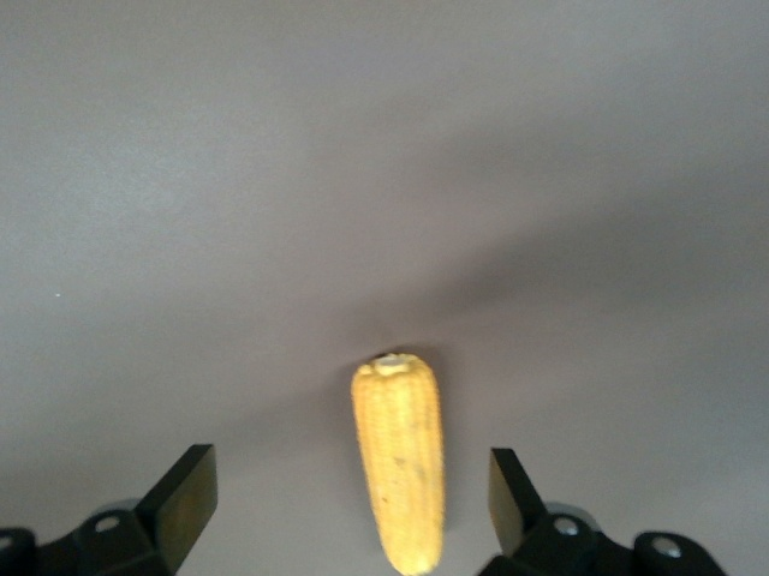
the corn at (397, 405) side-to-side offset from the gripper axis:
0.7 in right
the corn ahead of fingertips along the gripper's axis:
3.8 in
